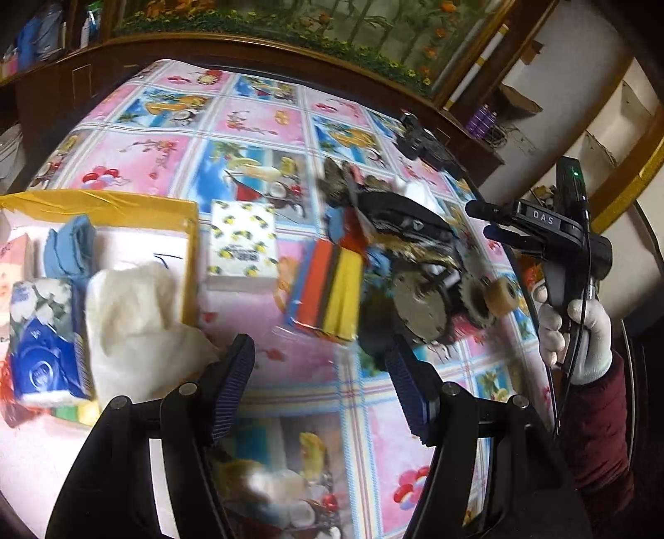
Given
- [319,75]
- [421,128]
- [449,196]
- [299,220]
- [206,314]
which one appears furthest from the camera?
[319,75]

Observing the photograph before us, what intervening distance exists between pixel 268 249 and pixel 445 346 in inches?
7.80

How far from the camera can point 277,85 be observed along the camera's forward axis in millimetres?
418

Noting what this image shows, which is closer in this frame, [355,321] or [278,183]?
[355,321]

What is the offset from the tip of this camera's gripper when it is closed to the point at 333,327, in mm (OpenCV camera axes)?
(10, 5, 49)

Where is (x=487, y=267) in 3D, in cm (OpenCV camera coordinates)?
(27.3, -0.6, 35.1)

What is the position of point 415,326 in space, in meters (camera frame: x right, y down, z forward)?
(0.064, 0.036, 0.160)

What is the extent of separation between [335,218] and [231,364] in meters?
0.173

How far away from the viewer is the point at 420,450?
6.47 inches

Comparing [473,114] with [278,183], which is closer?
[278,183]

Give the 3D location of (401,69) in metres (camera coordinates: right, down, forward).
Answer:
(0.427, -1.049, 0.969)

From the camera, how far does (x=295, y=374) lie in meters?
0.167

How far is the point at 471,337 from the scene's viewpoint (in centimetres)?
25.5

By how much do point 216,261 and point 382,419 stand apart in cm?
17.1

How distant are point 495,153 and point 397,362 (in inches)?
69.92

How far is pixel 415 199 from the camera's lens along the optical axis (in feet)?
0.878

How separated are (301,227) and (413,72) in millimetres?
1358

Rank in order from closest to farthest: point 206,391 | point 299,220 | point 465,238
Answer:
1. point 206,391
2. point 299,220
3. point 465,238

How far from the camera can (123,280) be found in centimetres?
11.1

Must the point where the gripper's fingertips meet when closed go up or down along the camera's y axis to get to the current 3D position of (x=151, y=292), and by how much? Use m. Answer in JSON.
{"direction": "up", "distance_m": 0.024}

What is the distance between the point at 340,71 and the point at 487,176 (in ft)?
3.839

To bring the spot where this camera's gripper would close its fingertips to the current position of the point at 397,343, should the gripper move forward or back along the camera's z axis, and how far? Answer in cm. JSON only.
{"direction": "back", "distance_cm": 2.7}

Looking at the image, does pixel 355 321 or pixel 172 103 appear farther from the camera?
pixel 172 103

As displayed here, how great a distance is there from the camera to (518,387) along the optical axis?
0.245 m

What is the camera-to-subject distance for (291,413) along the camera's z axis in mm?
152

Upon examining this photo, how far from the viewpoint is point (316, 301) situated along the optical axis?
7.30 inches

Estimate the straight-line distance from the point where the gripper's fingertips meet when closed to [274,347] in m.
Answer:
0.055
